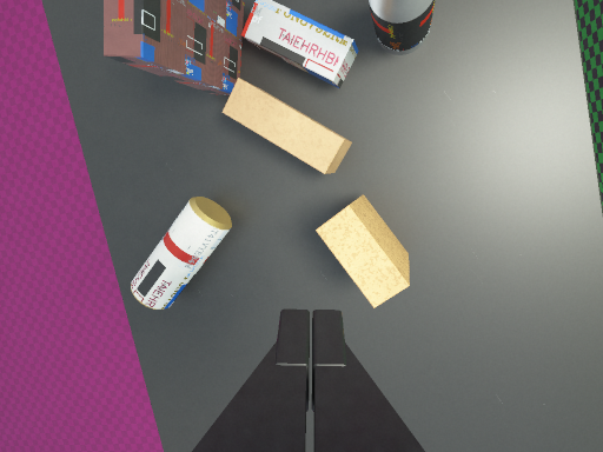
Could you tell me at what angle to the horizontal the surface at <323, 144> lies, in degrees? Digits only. 0
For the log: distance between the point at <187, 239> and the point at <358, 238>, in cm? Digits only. 19.3
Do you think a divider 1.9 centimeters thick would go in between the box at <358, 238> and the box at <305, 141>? Yes
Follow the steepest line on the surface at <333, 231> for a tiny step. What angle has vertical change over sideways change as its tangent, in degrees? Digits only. 0
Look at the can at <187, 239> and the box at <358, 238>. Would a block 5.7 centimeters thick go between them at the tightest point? Yes
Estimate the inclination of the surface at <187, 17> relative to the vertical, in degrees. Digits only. 0
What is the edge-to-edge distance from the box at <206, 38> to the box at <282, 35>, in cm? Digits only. 1.5
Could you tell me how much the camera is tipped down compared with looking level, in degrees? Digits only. 73
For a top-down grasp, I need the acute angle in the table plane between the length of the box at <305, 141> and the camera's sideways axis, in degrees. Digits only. 30
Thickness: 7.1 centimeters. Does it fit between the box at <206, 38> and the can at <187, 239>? Yes
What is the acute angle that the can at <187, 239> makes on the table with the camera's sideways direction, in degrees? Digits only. 50
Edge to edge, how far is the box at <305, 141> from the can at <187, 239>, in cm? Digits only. 9.5
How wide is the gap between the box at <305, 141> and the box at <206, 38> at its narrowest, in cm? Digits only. 1.7
